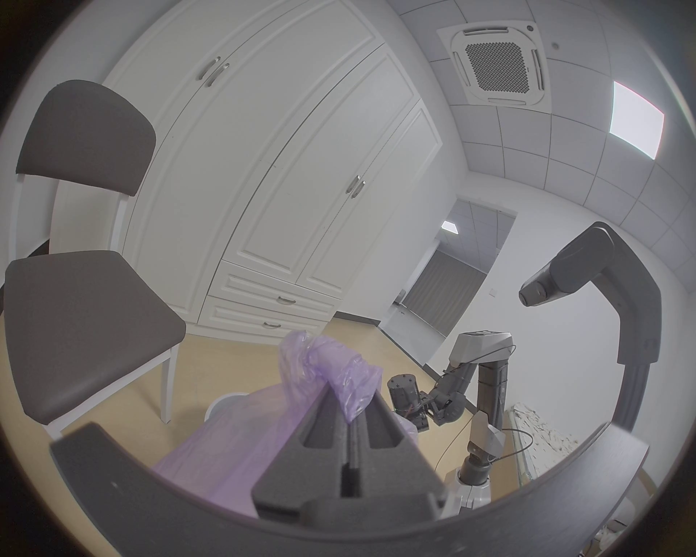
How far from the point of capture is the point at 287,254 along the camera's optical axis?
2.900ft

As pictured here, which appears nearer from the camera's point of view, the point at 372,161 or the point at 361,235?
the point at 372,161

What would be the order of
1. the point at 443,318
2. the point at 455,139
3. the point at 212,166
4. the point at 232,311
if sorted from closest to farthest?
the point at 212,166 < the point at 232,311 < the point at 455,139 < the point at 443,318

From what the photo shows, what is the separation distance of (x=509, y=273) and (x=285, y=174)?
2.487 metres

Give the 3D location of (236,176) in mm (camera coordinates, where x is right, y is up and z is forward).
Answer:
(-416, 388, 589)

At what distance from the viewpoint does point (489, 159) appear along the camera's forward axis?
1.927m

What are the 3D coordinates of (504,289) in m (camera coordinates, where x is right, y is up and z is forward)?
(1.851, -0.124, 1.818)

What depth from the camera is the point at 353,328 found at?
2.246 meters

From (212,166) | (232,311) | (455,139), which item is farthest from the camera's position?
(455,139)

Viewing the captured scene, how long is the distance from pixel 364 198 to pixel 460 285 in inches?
214.35

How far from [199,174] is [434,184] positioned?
2441mm

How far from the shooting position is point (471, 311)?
2.026 meters

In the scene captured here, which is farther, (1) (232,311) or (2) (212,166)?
(1) (232,311)

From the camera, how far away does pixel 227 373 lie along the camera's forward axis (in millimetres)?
721

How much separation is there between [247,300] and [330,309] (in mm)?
546

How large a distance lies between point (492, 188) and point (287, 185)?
291.2 centimetres

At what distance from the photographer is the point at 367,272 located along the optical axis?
7.060 ft

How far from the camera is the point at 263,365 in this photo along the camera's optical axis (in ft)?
2.997

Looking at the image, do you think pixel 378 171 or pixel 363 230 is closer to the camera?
pixel 378 171

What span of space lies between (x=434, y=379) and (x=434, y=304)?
338.3 centimetres

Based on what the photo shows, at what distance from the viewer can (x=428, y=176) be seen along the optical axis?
6.437 feet

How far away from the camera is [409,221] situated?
7.076 feet

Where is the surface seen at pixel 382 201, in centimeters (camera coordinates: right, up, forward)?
(20.9, 46.6, 105.9)
